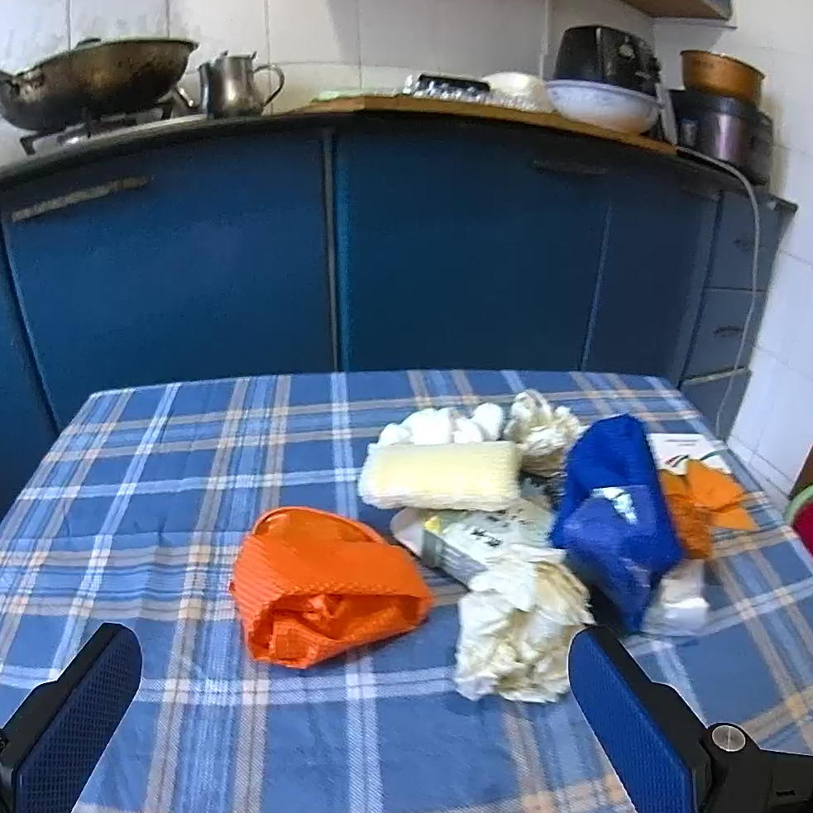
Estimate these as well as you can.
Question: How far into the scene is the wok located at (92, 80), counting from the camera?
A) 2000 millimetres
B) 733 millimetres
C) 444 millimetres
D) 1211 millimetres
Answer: C

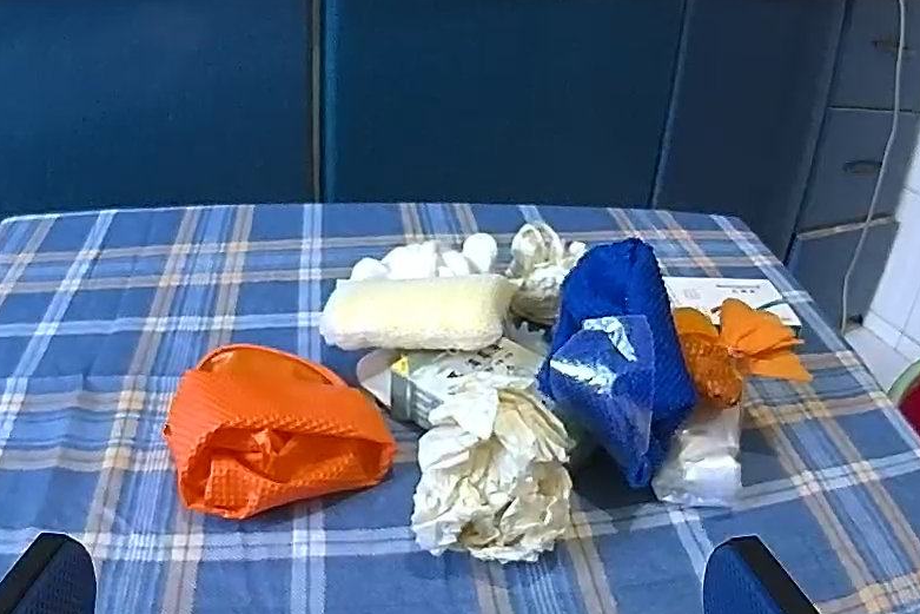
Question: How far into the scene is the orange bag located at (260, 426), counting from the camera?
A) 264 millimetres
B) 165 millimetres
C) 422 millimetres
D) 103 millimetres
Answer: A

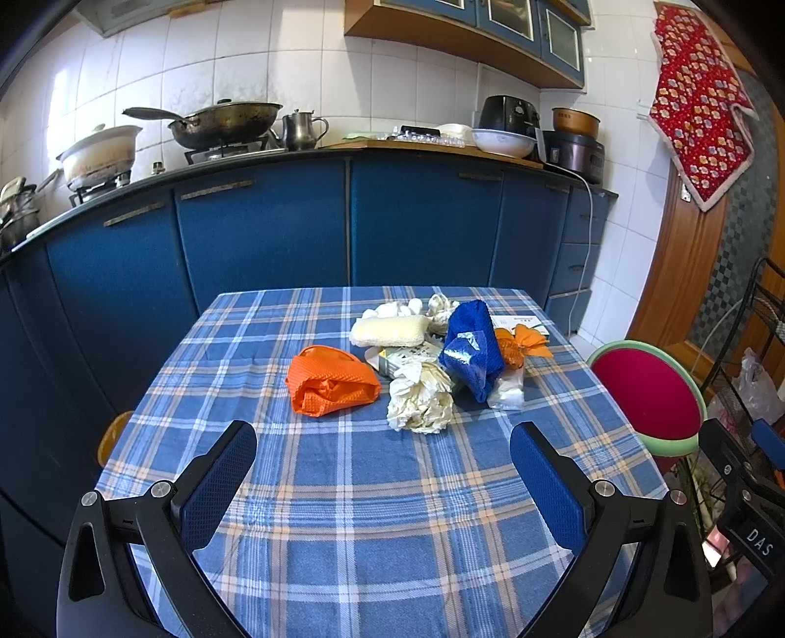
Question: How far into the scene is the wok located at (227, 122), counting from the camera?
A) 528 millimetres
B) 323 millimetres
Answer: A

